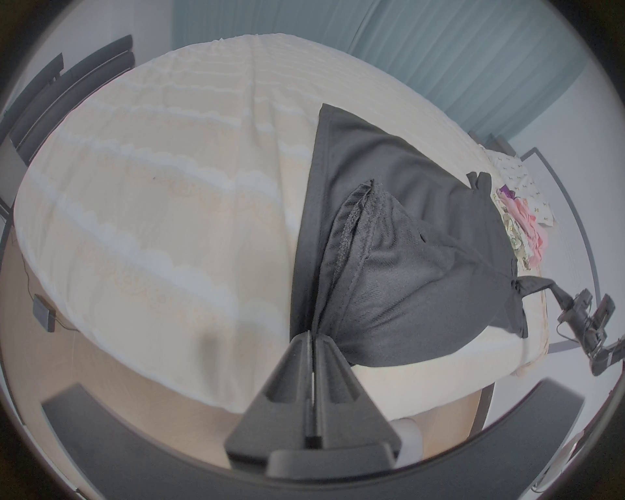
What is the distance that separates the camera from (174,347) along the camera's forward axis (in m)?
0.08

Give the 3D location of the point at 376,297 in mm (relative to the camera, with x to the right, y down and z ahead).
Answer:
(49, 35, 121)

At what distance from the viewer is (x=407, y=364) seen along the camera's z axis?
0.12 meters

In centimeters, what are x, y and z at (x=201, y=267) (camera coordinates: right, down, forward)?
(-6.8, 1.1, 9.4)

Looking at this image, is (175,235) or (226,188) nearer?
(175,235)

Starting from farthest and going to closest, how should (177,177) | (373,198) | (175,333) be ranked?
(373,198), (177,177), (175,333)

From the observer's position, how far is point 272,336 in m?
0.09

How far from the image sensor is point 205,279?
0.09 metres

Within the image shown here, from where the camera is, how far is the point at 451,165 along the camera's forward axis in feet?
0.98

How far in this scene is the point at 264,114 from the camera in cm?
15.7

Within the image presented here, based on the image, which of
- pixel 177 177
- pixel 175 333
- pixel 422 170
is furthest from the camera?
pixel 422 170

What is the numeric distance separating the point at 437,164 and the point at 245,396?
0.38 meters

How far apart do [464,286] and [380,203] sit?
0.16m

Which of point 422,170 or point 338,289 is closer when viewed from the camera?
point 338,289

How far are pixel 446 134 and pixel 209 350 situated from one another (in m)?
0.82

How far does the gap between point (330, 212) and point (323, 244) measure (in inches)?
1.19

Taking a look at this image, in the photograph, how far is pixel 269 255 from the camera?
10.6 centimetres

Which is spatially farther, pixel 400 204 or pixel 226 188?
pixel 400 204

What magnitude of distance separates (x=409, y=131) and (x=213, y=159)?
1.208ft

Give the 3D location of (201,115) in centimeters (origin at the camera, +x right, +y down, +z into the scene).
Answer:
(-12.1, -14.9, 13.6)

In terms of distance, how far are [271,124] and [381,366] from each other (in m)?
0.25

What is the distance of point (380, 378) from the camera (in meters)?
0.11

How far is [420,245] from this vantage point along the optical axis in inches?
5.80
